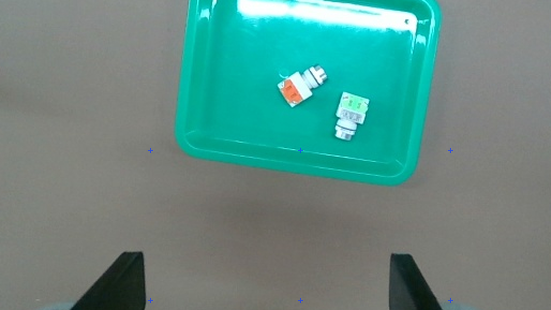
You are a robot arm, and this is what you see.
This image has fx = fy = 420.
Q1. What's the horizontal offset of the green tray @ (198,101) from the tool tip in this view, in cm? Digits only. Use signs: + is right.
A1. -12.4

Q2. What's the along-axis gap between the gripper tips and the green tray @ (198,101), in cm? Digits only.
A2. 42.0

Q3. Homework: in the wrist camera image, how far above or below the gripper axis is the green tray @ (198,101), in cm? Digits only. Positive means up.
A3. 3.1

